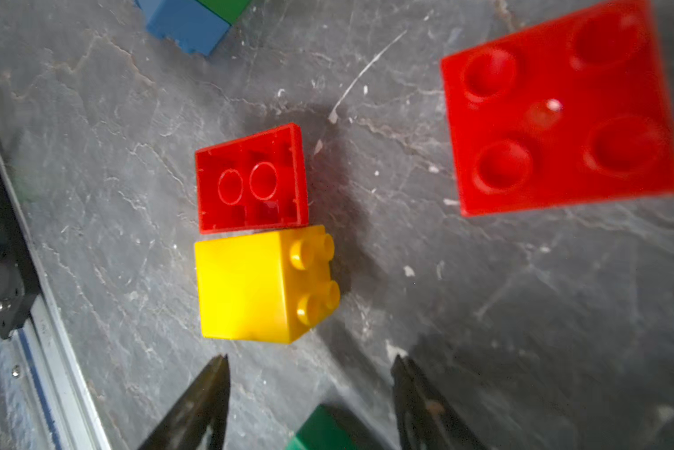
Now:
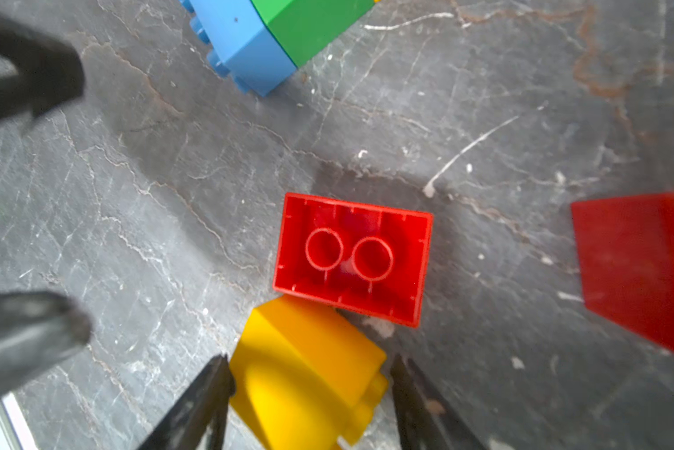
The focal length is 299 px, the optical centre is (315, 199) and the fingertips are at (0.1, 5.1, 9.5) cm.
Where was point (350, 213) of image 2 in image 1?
[244, 147]
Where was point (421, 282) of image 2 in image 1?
[297, 184]
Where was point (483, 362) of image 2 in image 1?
[380, 273]
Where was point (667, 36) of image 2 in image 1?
out of view
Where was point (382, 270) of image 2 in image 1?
[272, 187]
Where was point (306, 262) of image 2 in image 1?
[221, 202]
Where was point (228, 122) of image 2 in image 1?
[185, 83]
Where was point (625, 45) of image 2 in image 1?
out of view
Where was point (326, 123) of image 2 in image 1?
[253, 69]
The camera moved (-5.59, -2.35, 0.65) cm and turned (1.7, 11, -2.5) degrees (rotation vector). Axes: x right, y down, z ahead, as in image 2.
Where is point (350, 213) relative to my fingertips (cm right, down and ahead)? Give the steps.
Same point in image 1: (244, 147)
Lens distortion: small
Corrected for the turn = (244, 147) rotated by (-1.7, -11, 2.5) degrees = (183, 148)
Disparity in x = 183 - 350 = -167 px
Pixels from centre = 183 - 315 = -132 px
Depth = (focal length · move right - pixels from centre · move ahead) / disparity = (299 · (-5.59) - (-132) · 0.65) / (-167) = (-1671.41 - (-85.8)) / (-167) = -1585.61 / (-167) = 9.5 cm
Right of the camera = (x - centre x) · depth / focal length = (350 - 315) · 9.5 / 299 = 1.1 cm
Down from the camera = (y - centre y) · depth / focal length = (213 - 199) · 9.5 / 299 = 0.4 cm
From the fingertips = (right, down, depth) - fingertips = (1.1, 0.4, 9.5) - (0.1, 5.1, 9.5) = (1.0, -4.7, 0.0) cm
Would closing now pinch that exact spot? no
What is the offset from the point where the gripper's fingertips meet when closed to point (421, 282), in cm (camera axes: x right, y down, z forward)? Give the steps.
Same point in image 1: (297, 184)
Lens distortion: small
Corrected for the turn = (297, 184) rotated by (-1.7, -11, 2.5) degrees = (239, 191)
Disparity in x = 239 - 421 = -182 px
Pixels from centre = 239 - 315 = -76 px
Depth = (focal length · move right - pixels from centre · move ahead) / disparity = (299 · (-5.59) - (-76) · 0.65) / (-182) = (-1671.41 - (-49.4)) / (-182) = -1622.01 / (-182) = 8.9 cm
Right of the camera ≈ 3.2 cm
Down from the camera ≈ 2.3 cm
From the fingertips = (right, down, depth) - fingertips = (3.2, 2.3, 8.9) - (0.1, 5.1, 9.5) = (3.1, -2.8, -0.6) cm
Would closing now pinch that exact spot? no
